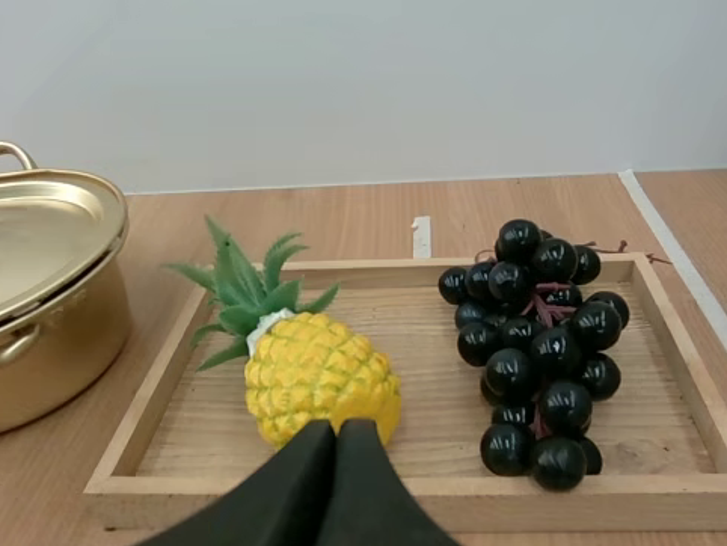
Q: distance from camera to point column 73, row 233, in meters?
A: 0.320 m
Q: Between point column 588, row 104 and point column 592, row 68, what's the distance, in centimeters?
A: 2.7 cm
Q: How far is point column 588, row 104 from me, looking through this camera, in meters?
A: 0.432 m
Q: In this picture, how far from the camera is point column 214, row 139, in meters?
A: 0.478 m
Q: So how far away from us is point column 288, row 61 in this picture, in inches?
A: 17.1 in
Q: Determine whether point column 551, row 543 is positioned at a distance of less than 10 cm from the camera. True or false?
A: false
